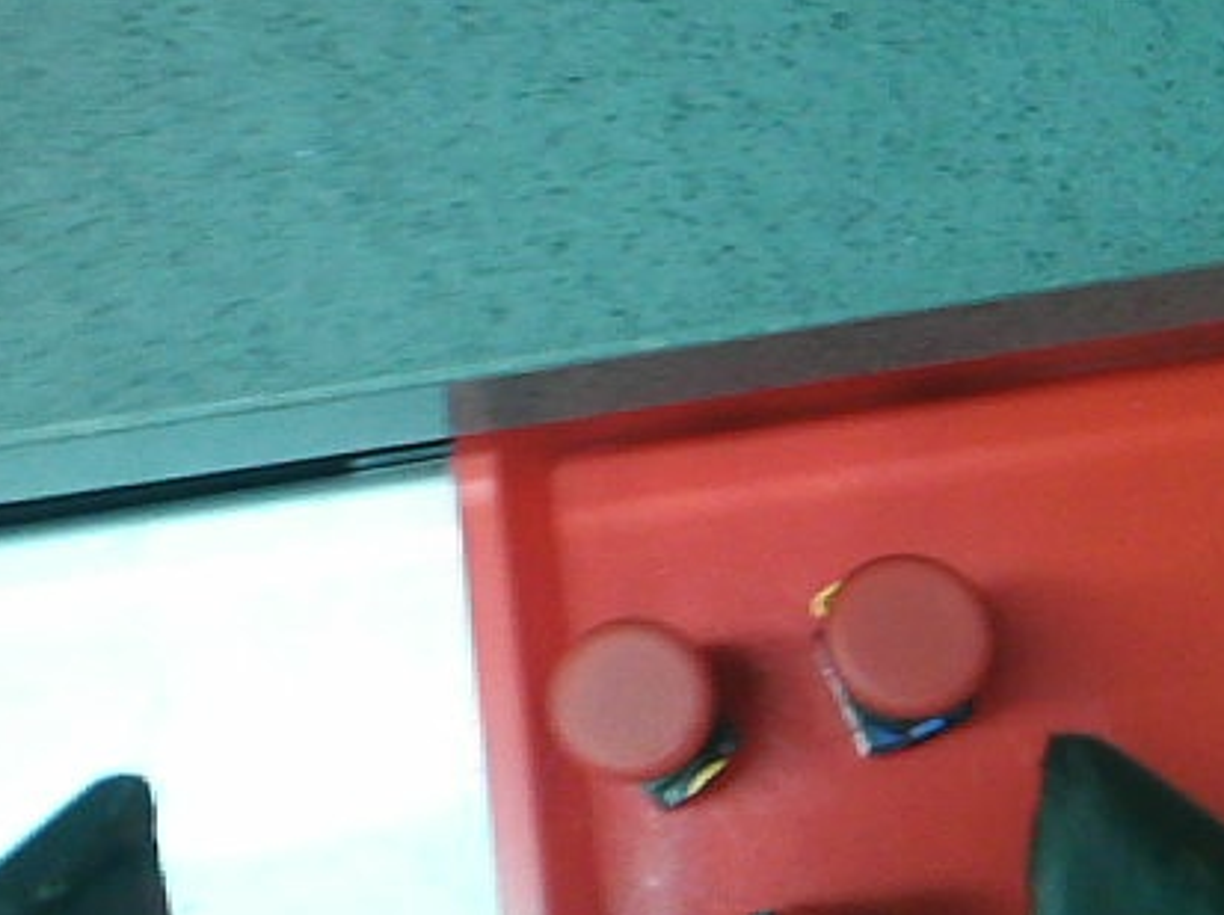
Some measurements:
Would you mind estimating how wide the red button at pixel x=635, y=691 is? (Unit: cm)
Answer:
3.7
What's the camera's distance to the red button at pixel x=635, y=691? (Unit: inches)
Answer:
12.9
